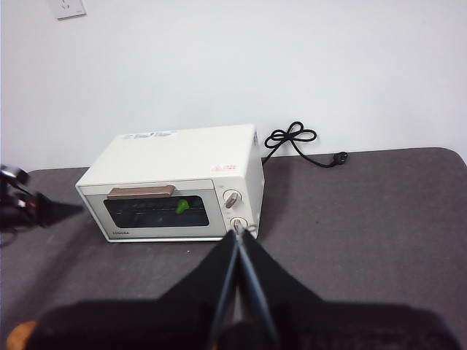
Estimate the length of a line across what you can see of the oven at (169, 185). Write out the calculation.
Real size ≈ 26.3 cm
Endpoints: (166, 131), (174, 240)
Size in the image = sqrt((174 - 166)^2 + (240 - 131)^2) = 109 px
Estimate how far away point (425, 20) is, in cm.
76.2
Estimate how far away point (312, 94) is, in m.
0.901
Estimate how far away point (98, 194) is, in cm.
69.4
